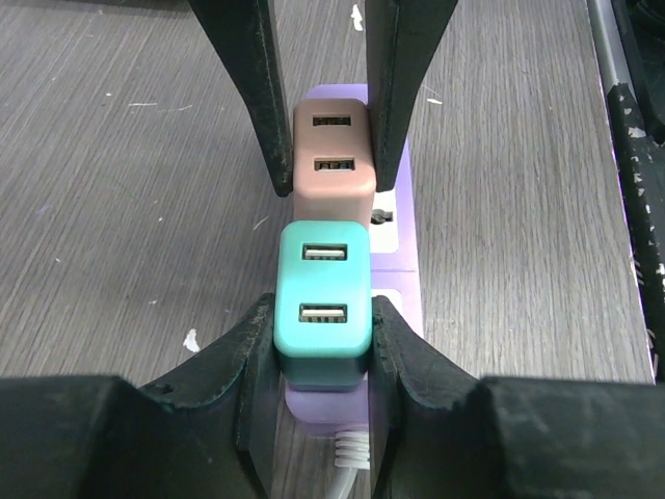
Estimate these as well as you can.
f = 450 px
Q1. How far into the scene is the spot at (416, 305), counting from the camera? A rough figure will do.
A1. ~164 mm

Q2. Out of the spot at (46, 177) and the spot at (83, 356), which is closer in?
A2. the spot at (83, 356)

Q3. Can you estimate how far the spot at (514, 63) is from the spot at (83, 356)? A rough figure will do.
A3. ~281 mm

